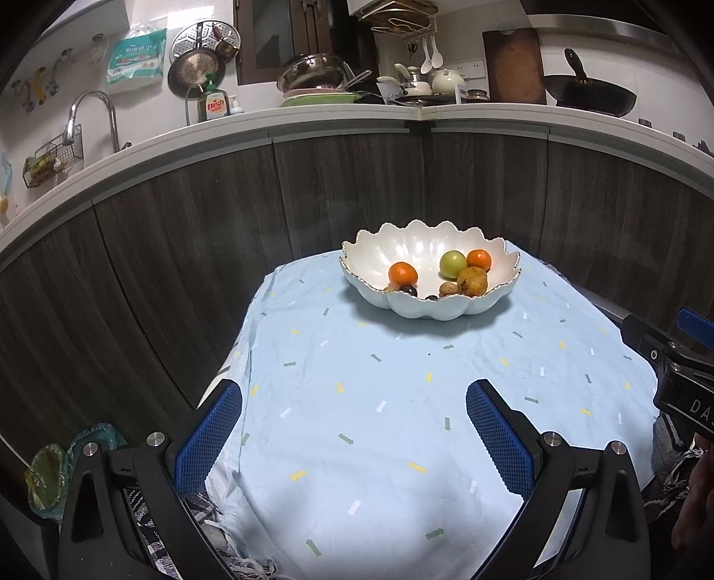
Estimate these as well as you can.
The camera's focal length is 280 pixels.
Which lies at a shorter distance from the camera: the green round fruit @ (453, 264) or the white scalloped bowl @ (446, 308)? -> The white scalloped bowl
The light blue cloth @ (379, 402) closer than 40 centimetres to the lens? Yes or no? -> Yes
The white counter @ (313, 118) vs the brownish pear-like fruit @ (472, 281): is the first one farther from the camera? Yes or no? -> Yes
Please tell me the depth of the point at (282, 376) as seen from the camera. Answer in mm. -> 297 millimetres
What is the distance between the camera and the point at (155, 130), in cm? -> 60.5 centimetres
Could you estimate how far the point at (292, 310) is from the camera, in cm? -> 41.0 centimetres
